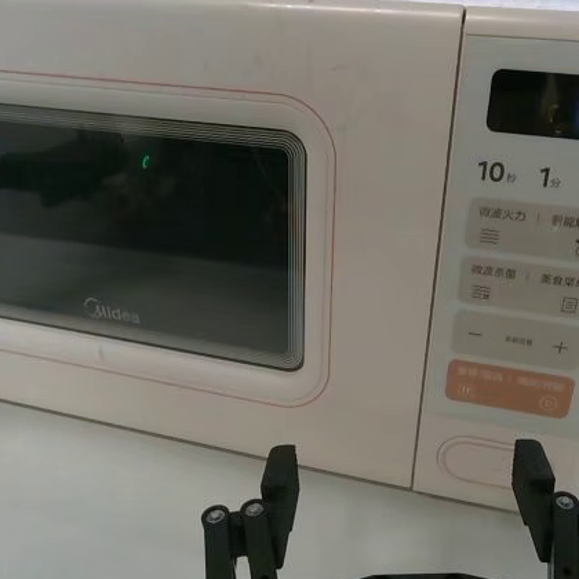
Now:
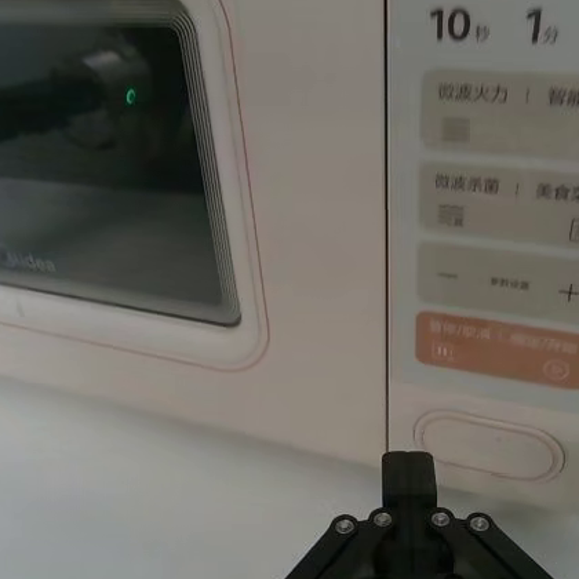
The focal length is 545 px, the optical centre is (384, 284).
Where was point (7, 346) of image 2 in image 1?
[77, 387]
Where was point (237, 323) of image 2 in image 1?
[298, 368]
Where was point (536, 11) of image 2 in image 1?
[547, 169]
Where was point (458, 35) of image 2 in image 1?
[495, 178]
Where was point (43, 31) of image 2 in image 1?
[181, 145]
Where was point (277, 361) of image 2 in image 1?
[331, 399]
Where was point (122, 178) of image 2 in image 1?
[220, 253]
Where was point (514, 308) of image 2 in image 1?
[521, 358]
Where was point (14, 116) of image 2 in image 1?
[137, 202]
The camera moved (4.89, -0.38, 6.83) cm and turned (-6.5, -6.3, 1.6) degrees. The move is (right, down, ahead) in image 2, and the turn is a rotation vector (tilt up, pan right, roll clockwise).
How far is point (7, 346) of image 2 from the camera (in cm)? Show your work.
Match in image 1: (77, 387)
Lens distortion: small
Without the rotation = (77, 387) rotated by (6.5, 6.3, -1.6) degrees = (157, 327)
Parallax in x = 157 − 7 = 150 px
Pixels from centre = 157 − 384 = -227 px
Depth = (focal length × move right − pixels from centre × move ahead) ÷ parallax = (545 × 4.89 − (-227) × 6.83) ÷ 150 = (2665.05 − (-1550.41)) ÷ 150 = 4215.46 ÷ 150 = 28.1 cm
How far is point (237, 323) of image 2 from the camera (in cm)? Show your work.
Match in image 1: (298, 368)
Lens distortion: small
Without the rotation = (298, 368) rotated by (6.5, 6.3, -1.6) degrees = (361, 306)
Parallax in x = 361 − 237 = 124 px
Pixels from centre = 361 − 384 = -23 px
Depth = (focal length × move right − pixels from centre × move ahead) ÷ parallax = (545 × 4.89 − (-23) × 6.83) ÷ 124 = (2665.05 − (-157.09)) ÷ 124 = 2822.14 ÷ 124 = 22.8 cm
